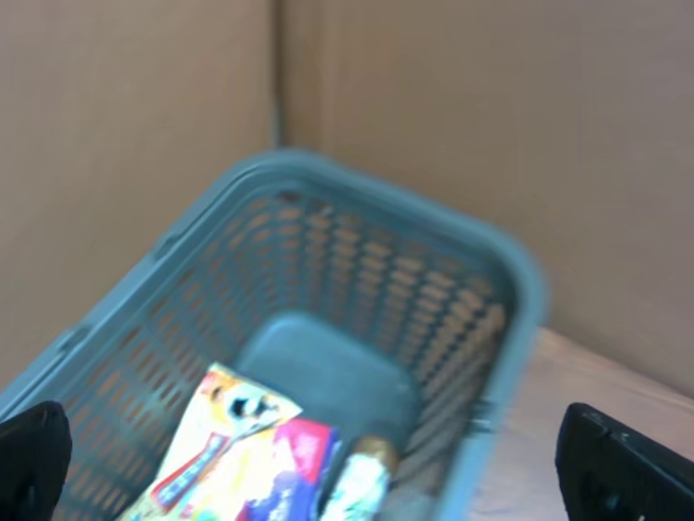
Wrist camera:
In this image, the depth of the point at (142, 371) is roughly forty-two centimetres.
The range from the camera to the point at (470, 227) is forty-one centimetres.
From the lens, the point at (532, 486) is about fifty-seven centimetres away.
